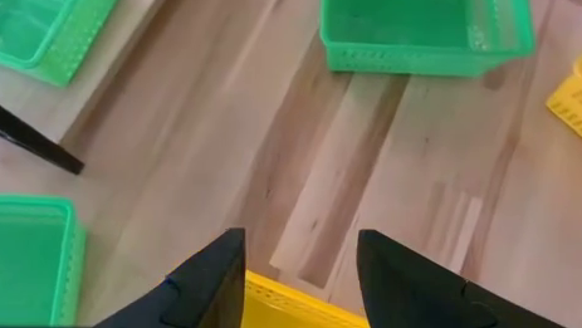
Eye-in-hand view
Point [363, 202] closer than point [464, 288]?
no

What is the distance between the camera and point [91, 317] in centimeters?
roughly 27.6cm

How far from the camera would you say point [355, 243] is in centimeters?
roughly 30.5cm

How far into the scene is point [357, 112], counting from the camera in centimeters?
roughly 33.4cm

